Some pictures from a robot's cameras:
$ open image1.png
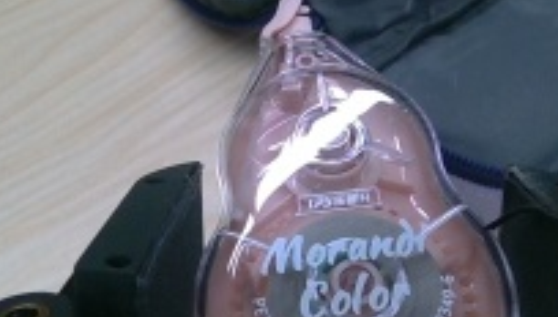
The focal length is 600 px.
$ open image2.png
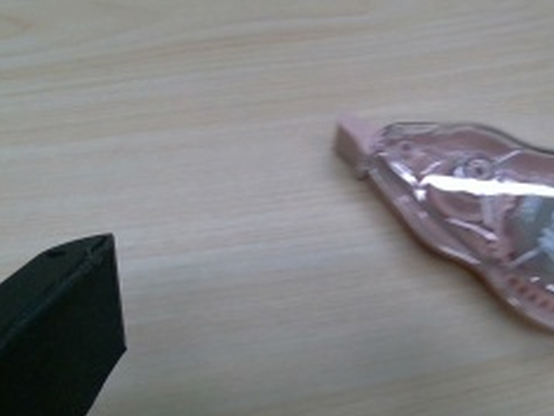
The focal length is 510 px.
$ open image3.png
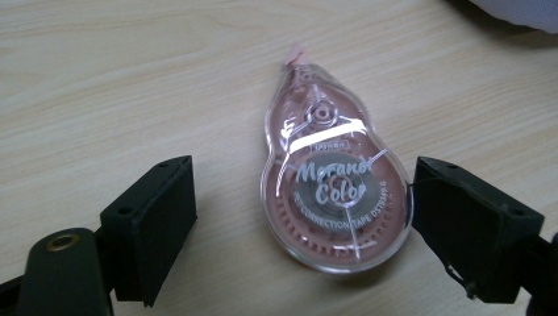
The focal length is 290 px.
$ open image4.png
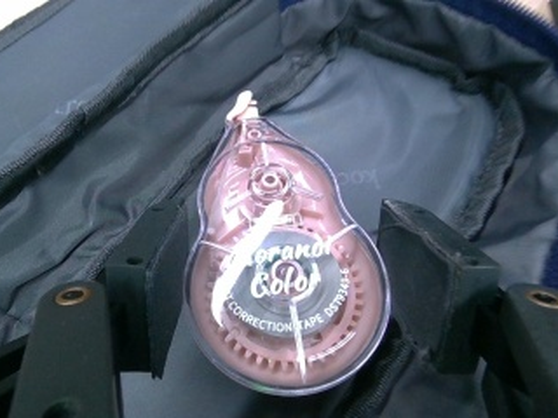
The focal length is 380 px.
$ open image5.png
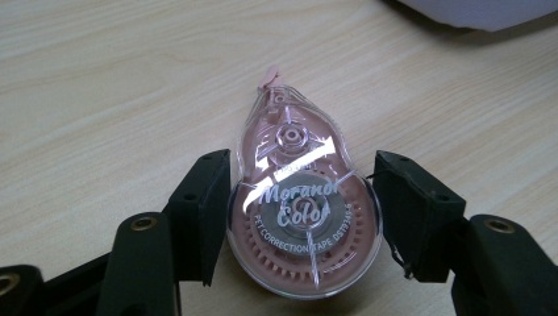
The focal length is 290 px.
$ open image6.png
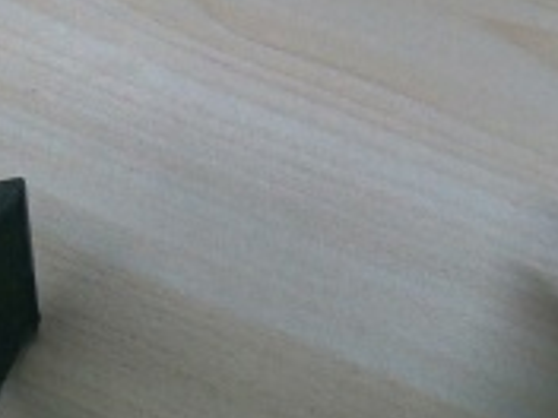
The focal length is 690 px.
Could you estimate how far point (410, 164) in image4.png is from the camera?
Roughly 0.153 m from the viewpoint.

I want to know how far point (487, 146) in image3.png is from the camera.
It's roughly 0.125 m from the lens.

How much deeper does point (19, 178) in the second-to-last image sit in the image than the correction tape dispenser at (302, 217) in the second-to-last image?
Estimated 0.040 m.

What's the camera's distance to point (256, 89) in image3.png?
Maybe 0.132 m.

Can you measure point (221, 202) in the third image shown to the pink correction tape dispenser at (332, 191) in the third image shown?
The distance is about 0.041 m.

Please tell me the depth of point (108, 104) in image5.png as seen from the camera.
About 0.141 m.

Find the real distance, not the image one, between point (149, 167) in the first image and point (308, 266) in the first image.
Just about 0.153 m.

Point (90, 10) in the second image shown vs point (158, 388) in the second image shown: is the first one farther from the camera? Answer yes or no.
Yes

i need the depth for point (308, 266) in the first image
About 0.082 m from the camera.

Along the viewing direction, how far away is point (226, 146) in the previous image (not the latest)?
About 0.128 m.

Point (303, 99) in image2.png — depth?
0.164 m, roughly.

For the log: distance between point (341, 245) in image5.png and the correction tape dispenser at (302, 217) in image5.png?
Best guess: 0.013 m.

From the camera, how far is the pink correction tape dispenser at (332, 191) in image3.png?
The camera is 0.099 m from the pink correction tape dispenser at (332, 191) in image3.png.

